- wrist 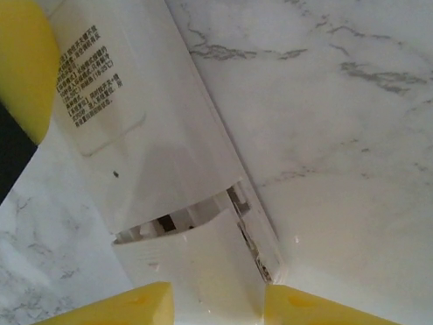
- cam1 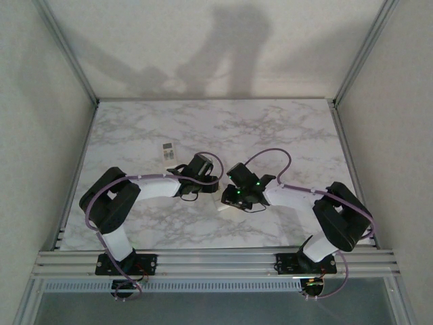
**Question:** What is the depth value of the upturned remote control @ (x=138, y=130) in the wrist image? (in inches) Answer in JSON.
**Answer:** {"result_in": 4}

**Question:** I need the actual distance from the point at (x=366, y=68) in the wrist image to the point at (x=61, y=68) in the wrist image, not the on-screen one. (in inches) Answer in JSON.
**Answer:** {"result_in": 3}

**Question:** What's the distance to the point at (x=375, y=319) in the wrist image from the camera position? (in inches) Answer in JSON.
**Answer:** {"result_in": 3}

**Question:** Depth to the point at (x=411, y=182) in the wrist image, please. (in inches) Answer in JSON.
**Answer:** {"result_in": 3}

